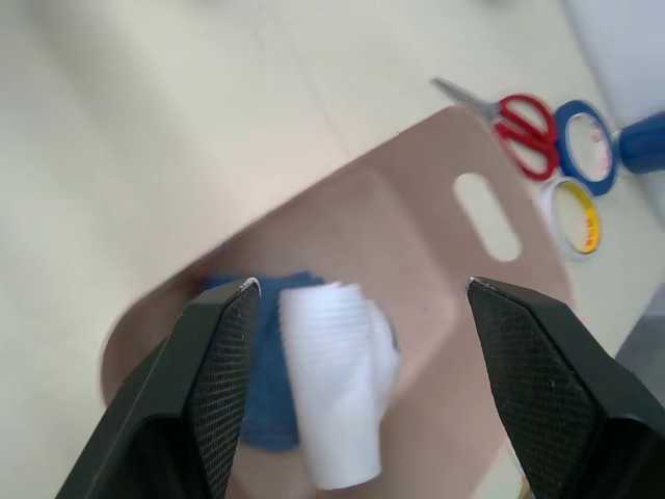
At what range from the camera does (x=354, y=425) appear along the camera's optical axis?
204mm

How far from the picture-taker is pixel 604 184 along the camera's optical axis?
0.474 metres

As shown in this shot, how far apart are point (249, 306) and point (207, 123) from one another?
0.645ft

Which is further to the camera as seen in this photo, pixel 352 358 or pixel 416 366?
pixel 416 366

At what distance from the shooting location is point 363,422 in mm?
206

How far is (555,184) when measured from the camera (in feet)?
1.400

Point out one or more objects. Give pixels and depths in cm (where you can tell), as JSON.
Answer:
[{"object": "white roll", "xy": [333, 386], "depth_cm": 19.6}, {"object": "blue sock", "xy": [261, 406]}]

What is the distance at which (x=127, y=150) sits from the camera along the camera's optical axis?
0.761 ft

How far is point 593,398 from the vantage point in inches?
2.25

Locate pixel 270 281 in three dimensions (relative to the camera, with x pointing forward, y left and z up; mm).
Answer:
(240, 37, -20)

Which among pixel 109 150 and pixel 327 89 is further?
pixel 327 89

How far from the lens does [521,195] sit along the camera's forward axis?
255mm

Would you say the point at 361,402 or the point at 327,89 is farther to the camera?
the point at 327,89

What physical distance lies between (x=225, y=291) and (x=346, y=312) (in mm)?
126

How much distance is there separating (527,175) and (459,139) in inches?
8.09

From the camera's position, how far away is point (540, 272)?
274 millimetres

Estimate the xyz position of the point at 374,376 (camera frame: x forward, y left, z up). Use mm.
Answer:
(212, -22, -68)

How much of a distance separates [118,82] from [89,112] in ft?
0.084
